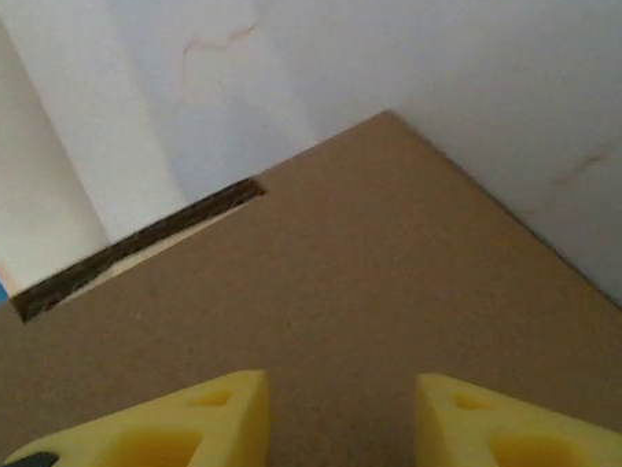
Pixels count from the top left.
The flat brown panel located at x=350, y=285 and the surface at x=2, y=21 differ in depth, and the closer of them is the flat brown panel located at x=350, y=285.
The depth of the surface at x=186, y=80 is 258 millimetres.
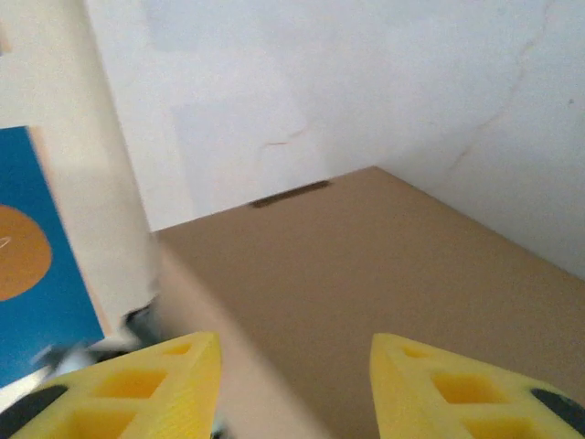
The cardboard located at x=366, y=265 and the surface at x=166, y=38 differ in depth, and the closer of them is the cardboard located at x=366, y=265.
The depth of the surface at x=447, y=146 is 205 millimetres.
